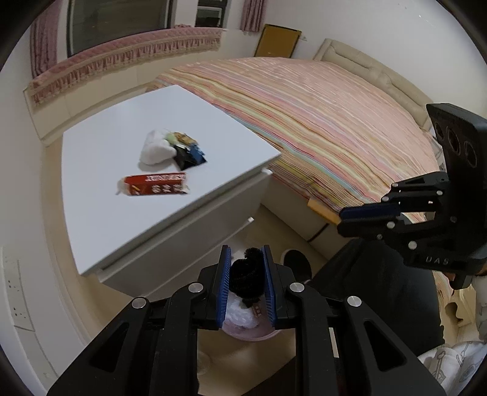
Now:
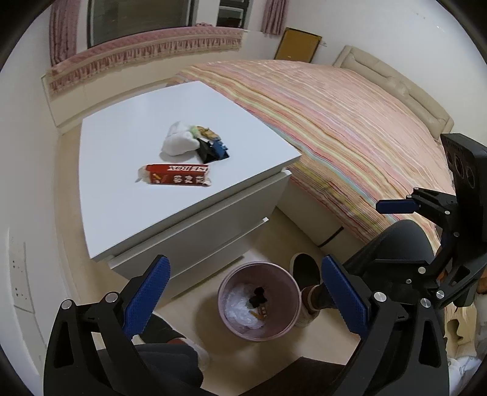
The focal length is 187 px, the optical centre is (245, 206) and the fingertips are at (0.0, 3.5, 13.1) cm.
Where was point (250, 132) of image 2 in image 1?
[227, 134]
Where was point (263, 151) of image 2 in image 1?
[241, 153]
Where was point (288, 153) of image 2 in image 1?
[267, 153]
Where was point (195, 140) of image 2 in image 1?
[172, 148]
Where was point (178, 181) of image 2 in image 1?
[157, 191]
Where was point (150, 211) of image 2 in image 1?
[132, 223]
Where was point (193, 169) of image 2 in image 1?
[170, 177]
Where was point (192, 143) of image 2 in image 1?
[168, 151]
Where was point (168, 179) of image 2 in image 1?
[147, 190]
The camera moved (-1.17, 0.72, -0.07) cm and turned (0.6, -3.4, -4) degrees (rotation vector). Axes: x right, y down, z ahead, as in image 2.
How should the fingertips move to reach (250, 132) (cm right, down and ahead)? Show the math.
Match in image 1: (227, 134)
Lens distortion: small
Without the rotation = (227, 134) rotated by (-0.6, 3.4, 4) degrees = (243, 136)
Disparity in x = 243 - 250 = -7 px, too small to triangulate
Depth ≈ 31.6 cm
Right of the camera ≈ 0.9 cm
Down from the camera ≈ -13.3 cm
Offset = (right, down, depth) - fingertips = (0.9, -13.3, 31.6) - (0.0, 3.5, 13.1) = (0.9, -16.8, 18.5) cm
If I closed now, would that point be between the fingertips? no
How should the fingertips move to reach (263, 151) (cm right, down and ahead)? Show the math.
Match in image 1: (241, 153)
Lens distortion: small
Without the rotation = (241, 153) rotated by (-0.6, 3.4, 4) degrees = (256, 155)
Disparity in x = 256 - 263 = -7 px, too small to triangulate
Depth ≈ 29.1 cm
Right of the camera ≈ 2.9 cm
Down from the camera ≈ -8.9 cm
Offset = (right, down, depth) - fingertips = (2.9, -8.9, 29.1) - (0.0, 3.5, 13.1) = (2.9, -12.4, 16.0) cm
If I closed now, would that point be between the fingertips? no
